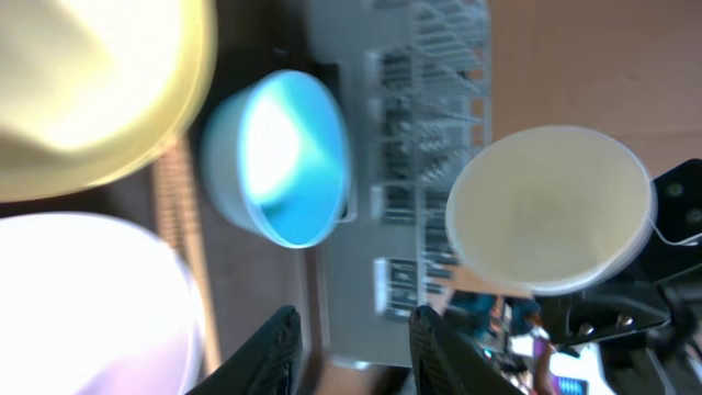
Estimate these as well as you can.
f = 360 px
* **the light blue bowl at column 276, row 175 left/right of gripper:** Left.
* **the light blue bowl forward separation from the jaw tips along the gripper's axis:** 20 centimetres.
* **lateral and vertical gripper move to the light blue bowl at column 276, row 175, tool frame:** Left: 6 centimetres, down: 4 centimetres.
